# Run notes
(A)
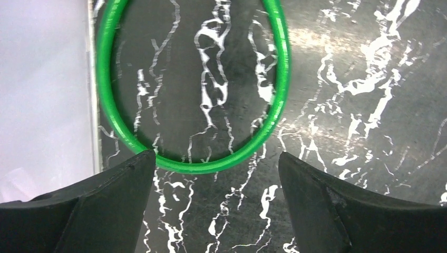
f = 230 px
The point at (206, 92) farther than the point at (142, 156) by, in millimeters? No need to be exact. 96
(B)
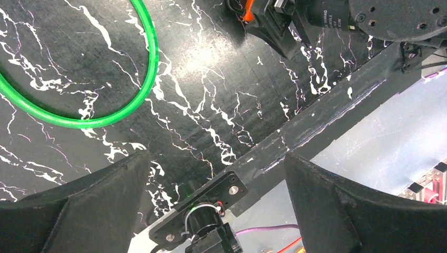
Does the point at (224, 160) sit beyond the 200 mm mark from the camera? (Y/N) Y
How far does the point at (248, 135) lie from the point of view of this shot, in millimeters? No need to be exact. 404
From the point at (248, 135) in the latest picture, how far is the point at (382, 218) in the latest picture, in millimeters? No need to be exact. 344
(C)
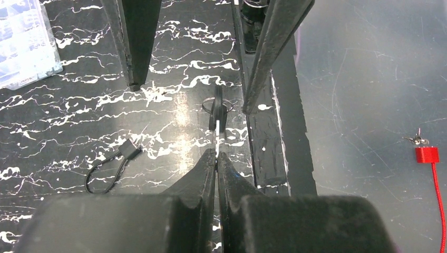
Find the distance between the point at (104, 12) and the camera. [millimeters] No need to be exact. 557
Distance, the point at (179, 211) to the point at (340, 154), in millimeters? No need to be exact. 498
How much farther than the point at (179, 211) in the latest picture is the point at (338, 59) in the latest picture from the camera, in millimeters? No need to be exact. 466
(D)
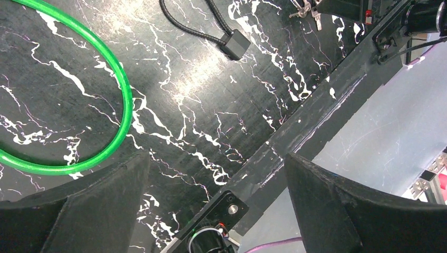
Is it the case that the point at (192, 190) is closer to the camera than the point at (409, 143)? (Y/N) Y
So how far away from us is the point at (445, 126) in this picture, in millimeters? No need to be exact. 645
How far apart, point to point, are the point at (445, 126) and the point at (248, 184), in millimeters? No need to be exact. 637
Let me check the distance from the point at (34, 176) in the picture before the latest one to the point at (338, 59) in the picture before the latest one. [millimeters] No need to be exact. 712
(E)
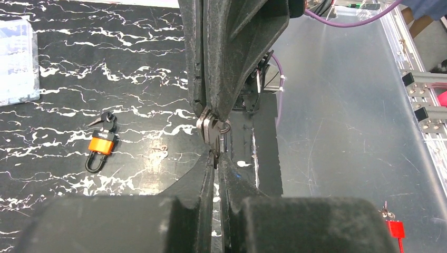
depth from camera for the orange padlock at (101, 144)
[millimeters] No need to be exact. 456
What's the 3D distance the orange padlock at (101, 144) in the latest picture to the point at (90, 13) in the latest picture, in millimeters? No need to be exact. 393
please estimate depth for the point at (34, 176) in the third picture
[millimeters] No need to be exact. 483
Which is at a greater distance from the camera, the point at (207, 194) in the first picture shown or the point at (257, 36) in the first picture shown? point at (207, 194) in the first picture shown
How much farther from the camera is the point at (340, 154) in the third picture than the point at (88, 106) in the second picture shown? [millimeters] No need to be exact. 171
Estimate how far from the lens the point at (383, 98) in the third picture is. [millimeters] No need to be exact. 486
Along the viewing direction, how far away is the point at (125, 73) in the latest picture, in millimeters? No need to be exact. 548
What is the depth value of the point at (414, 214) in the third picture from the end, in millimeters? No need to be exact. 438
